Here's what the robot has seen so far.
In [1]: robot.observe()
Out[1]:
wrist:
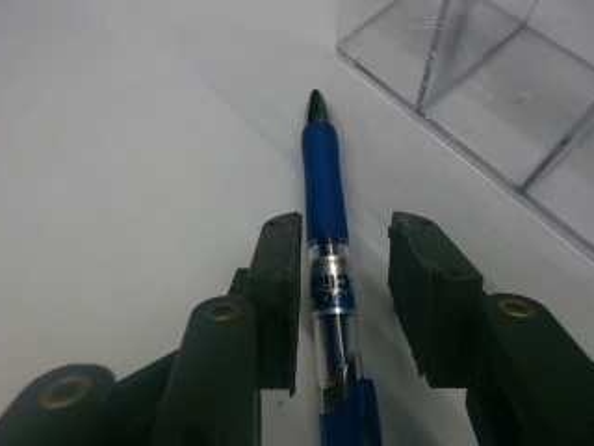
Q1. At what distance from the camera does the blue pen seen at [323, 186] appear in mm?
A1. 100

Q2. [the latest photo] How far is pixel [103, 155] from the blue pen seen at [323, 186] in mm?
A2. 85

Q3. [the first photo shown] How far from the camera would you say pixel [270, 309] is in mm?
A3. 67

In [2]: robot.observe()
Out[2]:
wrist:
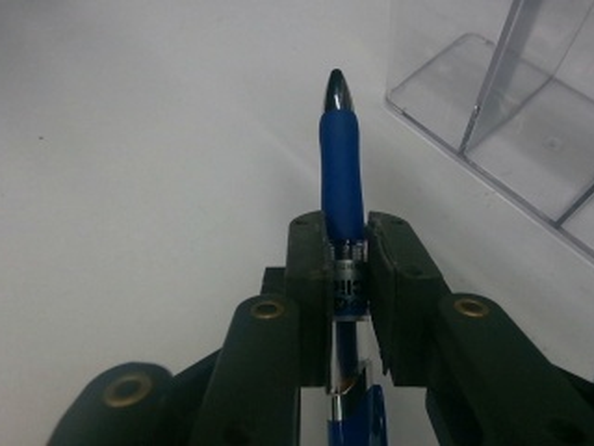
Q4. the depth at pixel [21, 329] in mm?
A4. 145

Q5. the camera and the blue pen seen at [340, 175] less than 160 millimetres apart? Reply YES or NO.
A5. YES.

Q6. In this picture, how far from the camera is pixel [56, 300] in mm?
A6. 148

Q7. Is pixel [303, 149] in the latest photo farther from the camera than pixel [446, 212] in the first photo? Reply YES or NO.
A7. YES.

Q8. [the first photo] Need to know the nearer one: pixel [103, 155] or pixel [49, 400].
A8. pixel [49, 400]

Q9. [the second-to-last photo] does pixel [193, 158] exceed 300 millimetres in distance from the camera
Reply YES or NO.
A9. NO.

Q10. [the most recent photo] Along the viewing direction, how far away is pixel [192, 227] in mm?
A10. 155

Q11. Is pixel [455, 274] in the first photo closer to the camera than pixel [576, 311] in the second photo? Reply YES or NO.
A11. YES.

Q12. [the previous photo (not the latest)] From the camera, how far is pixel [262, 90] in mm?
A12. 145

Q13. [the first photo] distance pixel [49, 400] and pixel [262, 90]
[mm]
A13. 118

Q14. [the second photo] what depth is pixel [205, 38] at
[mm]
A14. 201

